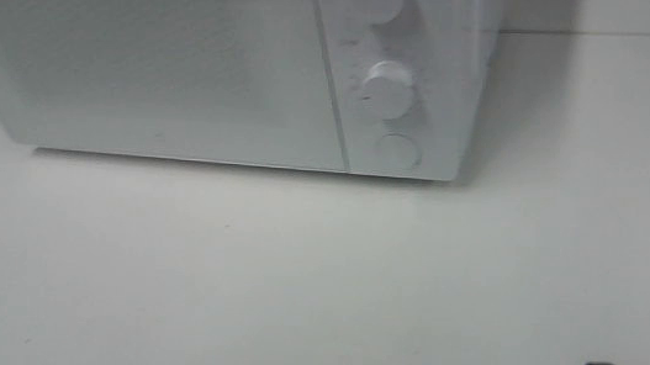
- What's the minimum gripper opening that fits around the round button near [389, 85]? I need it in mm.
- ~36 mm
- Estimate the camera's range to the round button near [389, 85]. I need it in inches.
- ~16.3 in
